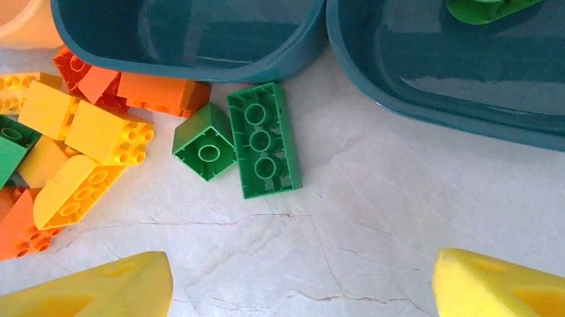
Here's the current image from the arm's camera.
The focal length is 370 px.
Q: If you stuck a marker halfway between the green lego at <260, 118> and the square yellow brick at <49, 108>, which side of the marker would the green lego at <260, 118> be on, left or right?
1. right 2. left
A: 1. right
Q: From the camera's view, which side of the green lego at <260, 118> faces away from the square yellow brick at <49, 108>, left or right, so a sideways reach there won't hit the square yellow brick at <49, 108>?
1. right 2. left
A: 1. right
